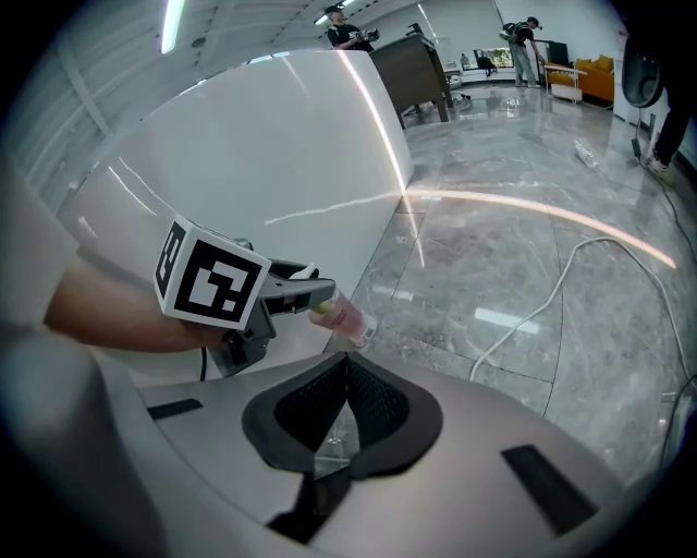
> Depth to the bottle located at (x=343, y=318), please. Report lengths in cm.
Approximately 26.5 centimeters.
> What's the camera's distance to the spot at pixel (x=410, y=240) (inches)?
Depth: 19.2 inches.
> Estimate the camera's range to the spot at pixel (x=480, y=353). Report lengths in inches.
I'd estimate 9.9 inches.
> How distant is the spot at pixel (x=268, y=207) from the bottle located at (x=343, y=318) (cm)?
I'd say 22.6 centimeters.
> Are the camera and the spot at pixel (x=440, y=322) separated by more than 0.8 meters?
No.
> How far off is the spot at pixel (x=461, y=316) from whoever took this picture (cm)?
Close to 30.8 centimeters.
